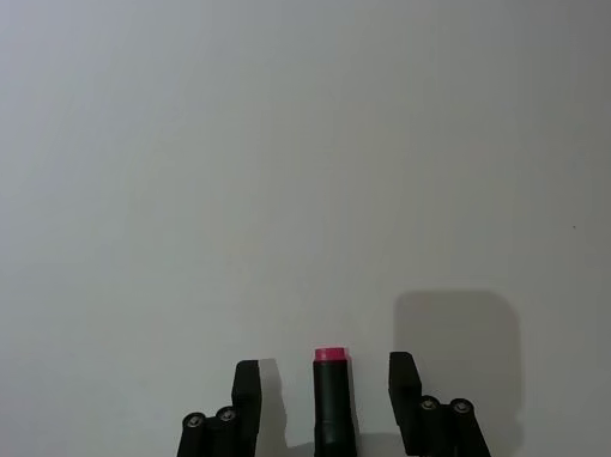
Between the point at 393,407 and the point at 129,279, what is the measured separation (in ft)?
0.45

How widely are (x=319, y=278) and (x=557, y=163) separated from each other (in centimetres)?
13.7

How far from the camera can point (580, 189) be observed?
23.4 cm

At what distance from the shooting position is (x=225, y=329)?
0.21 m

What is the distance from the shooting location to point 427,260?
22.3 cm

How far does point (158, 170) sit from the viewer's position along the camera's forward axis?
24.3 cm

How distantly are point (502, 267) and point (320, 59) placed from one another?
14.9 centimetres

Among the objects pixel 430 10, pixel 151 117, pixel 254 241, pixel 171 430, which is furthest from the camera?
pixel 430 10

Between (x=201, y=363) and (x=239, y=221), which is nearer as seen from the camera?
(x=201, y=363)

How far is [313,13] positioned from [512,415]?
23.6cm

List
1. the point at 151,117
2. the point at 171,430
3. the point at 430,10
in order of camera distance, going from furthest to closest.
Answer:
the point at 430,10
the point at 151,117
the point at 171,430

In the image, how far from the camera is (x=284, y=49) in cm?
26.9

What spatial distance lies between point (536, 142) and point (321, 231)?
122 millimetres

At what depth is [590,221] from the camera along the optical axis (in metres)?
0.23

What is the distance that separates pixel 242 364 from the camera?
0.16 meters

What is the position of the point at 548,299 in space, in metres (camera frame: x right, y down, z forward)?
(0.112, 0.033, 0.215)

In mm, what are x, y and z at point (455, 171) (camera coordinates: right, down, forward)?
(77, -29, 239)

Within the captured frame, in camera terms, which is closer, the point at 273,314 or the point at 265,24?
the point at 273,314

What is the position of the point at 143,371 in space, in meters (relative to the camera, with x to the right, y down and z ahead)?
(-0.072, 0.064, 0.208)

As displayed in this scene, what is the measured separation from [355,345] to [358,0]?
19.9 centimetres

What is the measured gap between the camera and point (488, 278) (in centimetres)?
21.9

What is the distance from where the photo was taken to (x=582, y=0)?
27.5 cm

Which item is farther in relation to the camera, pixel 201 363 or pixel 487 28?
pixel 487 28
